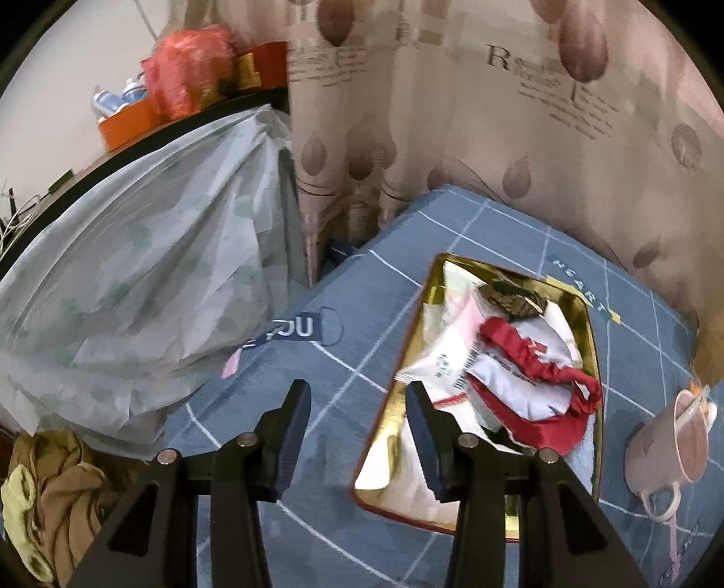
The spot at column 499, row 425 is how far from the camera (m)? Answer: Maybe 0.169 m.
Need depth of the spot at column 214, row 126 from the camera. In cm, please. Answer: It's about 42.4 cm away.
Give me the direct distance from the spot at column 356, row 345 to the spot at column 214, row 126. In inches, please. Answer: It comes to 21.2 in.
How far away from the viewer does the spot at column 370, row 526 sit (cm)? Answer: About 15.3 cm from the camera.
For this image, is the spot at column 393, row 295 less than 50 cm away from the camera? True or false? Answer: true
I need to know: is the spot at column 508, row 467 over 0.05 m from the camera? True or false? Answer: true
